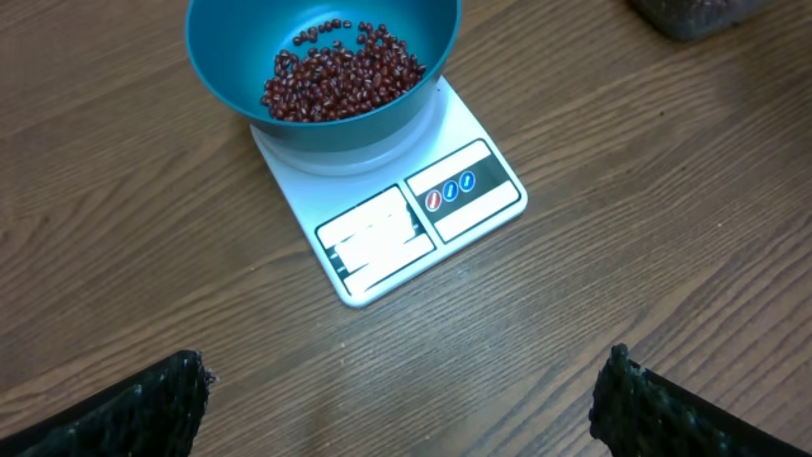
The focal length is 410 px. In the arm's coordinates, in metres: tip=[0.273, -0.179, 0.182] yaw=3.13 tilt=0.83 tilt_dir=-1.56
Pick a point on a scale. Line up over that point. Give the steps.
Scale: at (379, 235)
Going straight down, the gripper lands at: (412, 384)
Offset right in the picture ≈ -0.023 m
Offset up in the picture ≈ 0.097 m
Picture right, in the arm's axes = (cos(yaw), sin(yaw)) = (cos(3.13), sin(3.13)) = (-1.000, 0.012)
Picture up, in the arm's axes = (-sin(yaw), cos(yaw)) = (-0.012, -1.000)
Move = offset right × picture right + offset up × picture up = -0.023 × (-1.000, 0.012) + 0.097 × (-0.012, -1.000) = (0.022, -0.097) m
Target = tip + move = (0.273, -0.179) + (0.022, -0.097) = (0.295, -0.276) m
Distance to move = √(0.022² + (-0.097)²) = 0.099 m
Lined up already (within 0.02 m)? 0.099 ≥ 0.02, so no
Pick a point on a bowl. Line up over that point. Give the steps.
Bowl: at (229, 37)
Going straight down, the gripper lands at: (412, 384)
Offset right in the picture ≈ -0.125 m
Offset up in the picture ≈ 0.218 m
Picture right, in the arm's axes = (cos(yaw), sin(yaw)) = (cos(3.13), sin(3.13)) = (-1.000, 0.012)
Picture up, in the arm's axes = (-sin(yaw), cos(yaw)) = (-0.012, -1.000)
Move = offset right × picture right + offset up × picture up = -0.125 × (-1.000, 0.012) + 0.218 × (-0.012, -1.000) = (0.122, -0.220) m
Target = tip + move = (0.273, -0.179) + (0.122, -0.220) = (0.395, -0.399) m
Distance to move = √(0.122² + (-0.220)²) = 0.252 m
Lined up already (within 0.02 m)? 0.252 ≥ 0.02, so no
